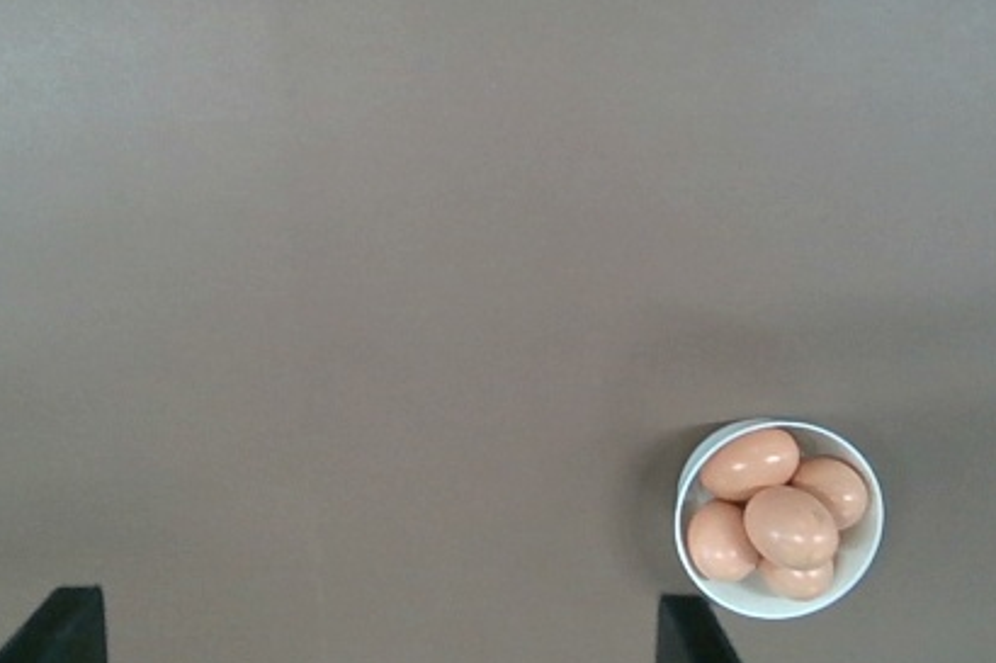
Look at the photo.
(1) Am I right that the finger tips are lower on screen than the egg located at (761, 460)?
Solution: Yes.
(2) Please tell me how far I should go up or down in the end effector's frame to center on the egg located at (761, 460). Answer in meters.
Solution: 0.091 metres down.
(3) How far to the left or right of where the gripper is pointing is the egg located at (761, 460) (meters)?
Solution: 0.192 metres right.
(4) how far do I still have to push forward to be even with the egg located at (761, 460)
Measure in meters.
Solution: Approx. 0.362 metres.
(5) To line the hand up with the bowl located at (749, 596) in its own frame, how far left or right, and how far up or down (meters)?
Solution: 0.187 metres right and 0.171 metres down.
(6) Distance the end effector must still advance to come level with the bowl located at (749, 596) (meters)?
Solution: Approx. 0.358 metres.
